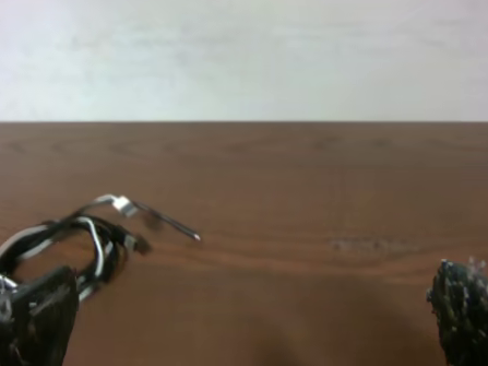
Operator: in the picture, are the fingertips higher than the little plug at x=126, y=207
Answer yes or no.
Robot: no
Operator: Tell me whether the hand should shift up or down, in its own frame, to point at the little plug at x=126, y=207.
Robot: down
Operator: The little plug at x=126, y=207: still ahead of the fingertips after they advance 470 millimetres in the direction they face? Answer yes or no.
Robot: no
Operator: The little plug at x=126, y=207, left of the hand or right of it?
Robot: left
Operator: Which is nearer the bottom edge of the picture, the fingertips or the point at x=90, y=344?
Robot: the point at x=90, y=344
